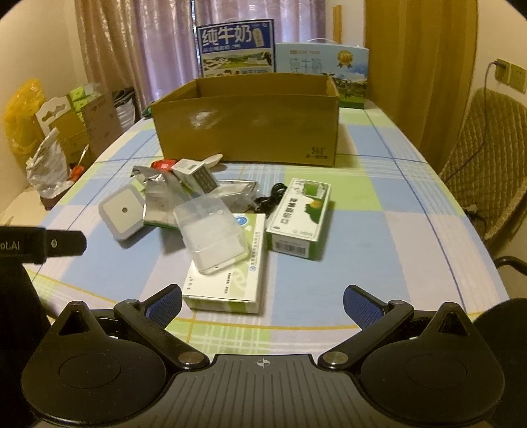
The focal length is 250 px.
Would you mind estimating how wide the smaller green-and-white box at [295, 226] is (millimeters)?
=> 57 millimetres.
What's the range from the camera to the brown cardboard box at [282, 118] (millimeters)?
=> 371 millimetres.
